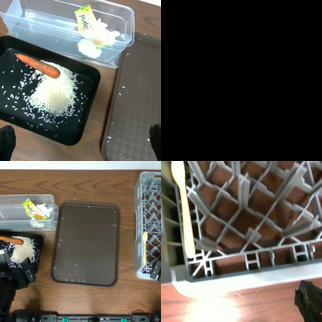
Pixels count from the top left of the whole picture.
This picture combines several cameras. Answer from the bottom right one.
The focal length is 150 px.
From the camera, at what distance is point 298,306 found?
3.94 inches

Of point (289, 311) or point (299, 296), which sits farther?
point (289, 311)

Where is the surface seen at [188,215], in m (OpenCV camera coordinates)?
(-0.075, -0.037, 0.200)

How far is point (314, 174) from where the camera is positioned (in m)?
0.229

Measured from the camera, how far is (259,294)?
0.223 metres

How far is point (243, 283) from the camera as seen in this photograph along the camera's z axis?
0.195 m

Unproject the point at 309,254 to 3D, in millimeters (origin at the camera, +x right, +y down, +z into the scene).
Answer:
(95, 18, 218)

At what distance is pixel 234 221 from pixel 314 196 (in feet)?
0.390

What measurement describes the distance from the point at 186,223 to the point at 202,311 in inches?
5.37

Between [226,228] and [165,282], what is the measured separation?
111mm

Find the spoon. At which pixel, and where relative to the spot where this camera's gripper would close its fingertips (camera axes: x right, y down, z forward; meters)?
[183, 205], offset (-0.071, -0.086, 0.106)

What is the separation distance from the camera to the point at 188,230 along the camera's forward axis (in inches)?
7.76

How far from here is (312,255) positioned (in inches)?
8.41

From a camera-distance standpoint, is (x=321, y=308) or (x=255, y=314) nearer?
(x=321, y=308)

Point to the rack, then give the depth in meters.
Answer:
(260, 257), 0.222 meters

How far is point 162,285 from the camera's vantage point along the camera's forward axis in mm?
144

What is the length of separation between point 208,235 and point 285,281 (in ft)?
0.423

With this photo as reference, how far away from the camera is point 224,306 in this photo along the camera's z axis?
0.720 feet
